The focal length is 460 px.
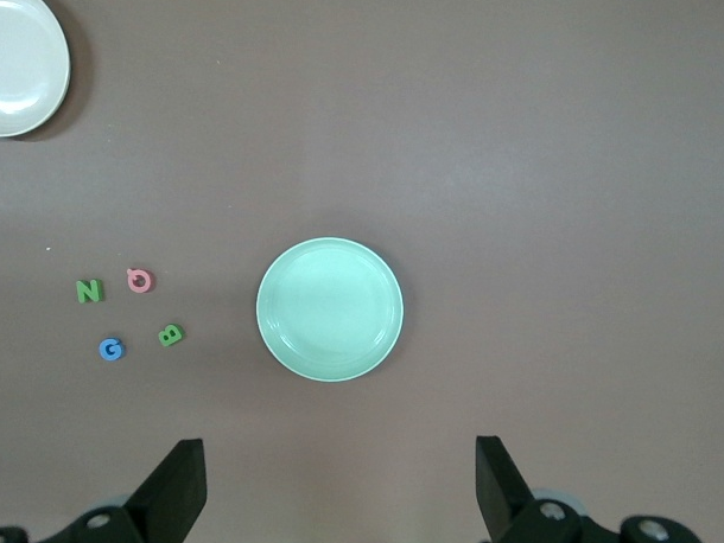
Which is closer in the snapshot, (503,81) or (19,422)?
(503,81)

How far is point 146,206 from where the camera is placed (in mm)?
640

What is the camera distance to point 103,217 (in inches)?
25.37

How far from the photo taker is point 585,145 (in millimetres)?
609

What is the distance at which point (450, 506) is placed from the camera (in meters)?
0.670

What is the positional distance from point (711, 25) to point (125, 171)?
2.629 ft

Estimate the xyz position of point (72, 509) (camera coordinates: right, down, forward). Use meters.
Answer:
(-0.438, 0.361, 0.694)

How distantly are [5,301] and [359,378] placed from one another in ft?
1.708

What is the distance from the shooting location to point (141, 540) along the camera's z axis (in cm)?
10.2

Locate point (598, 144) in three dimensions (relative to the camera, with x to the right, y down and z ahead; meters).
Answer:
(0.318, -0.171, 0.608)

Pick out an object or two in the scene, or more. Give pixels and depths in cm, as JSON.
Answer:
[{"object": "green plate", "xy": [330, 310], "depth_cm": 64.2}]

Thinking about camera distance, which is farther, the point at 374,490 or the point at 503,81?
the point at 374,490

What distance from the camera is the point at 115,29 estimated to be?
2.027ft

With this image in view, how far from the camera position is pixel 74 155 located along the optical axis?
637 millimetres

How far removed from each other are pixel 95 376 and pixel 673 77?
2.957 ft

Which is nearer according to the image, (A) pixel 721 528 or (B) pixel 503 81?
(B) pixel 503 81

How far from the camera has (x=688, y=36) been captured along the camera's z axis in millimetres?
590

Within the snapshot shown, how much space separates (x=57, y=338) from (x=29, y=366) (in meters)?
0.063
